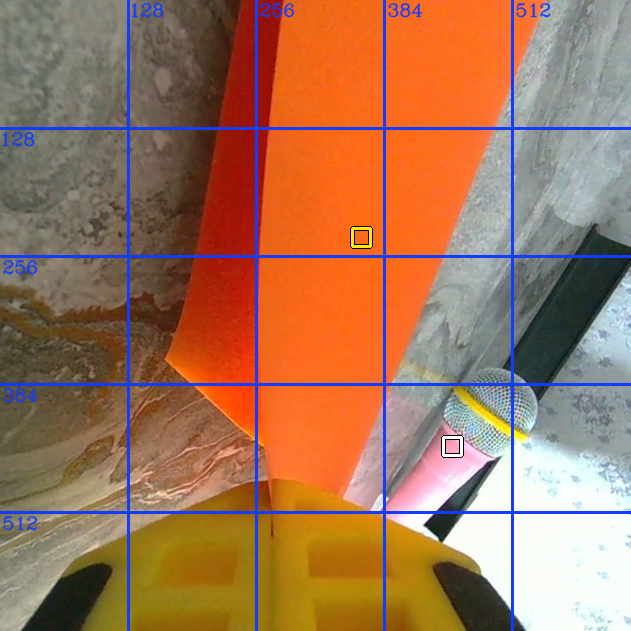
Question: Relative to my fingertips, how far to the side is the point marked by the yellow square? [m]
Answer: Right by 0.017 m.

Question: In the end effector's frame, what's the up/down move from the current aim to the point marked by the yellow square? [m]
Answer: Up by 0.044 m.

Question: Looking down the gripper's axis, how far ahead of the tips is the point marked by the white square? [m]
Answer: 0.190 m.

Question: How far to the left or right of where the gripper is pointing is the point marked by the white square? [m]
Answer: Right by 0.117 m.

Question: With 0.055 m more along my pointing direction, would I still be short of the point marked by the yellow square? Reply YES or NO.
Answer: NO.

